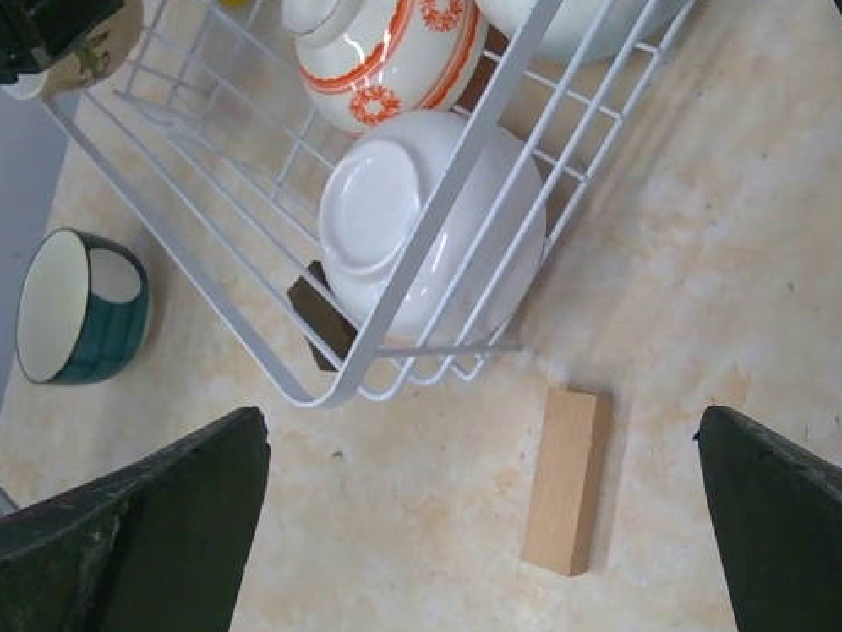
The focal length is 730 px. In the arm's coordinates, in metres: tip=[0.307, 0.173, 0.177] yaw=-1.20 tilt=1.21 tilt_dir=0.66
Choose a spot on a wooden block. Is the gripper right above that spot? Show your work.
Wooden block: at (579, 413)
Spot straight below the gripper: (744, 460)
Offset right in the picture ≈ -0.063 m
Offset up in the picture ≈ 0.021 m
Picture right, in the arm's axes = (cos(yaw), sin(yaw)) = (cos(-1.20), sin(-1.20)) = (0.362, -0.932)
Picture up, in the arm's axes = (-sin(yaw), cos(yaw)) = (0.932, 0.362)
Move = offset right * picture right + offset up * picture up = -0.063 * (0.362, -0.932) + 0.021 * (0.932, 0.362) = (-0.003, 0.066) m
Goal = tip + move = (0.307, 0.173) + (-0.003, 0.066) = (0.304, 0.239) m
Distance to move = sqrt((-0.003)^2 + 0.066^2) = 0.066 m
Lined up (within 0.02 m)? 0.066 >= 0.02, so no
